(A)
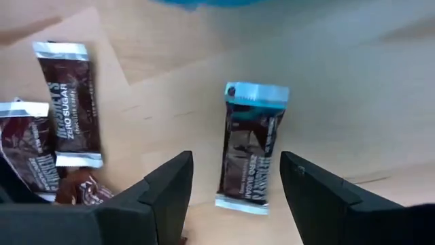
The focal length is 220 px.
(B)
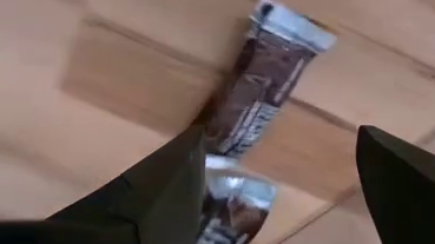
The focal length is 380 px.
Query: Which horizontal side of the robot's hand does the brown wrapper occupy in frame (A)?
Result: Left.
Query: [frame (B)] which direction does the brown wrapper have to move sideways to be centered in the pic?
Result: Left.
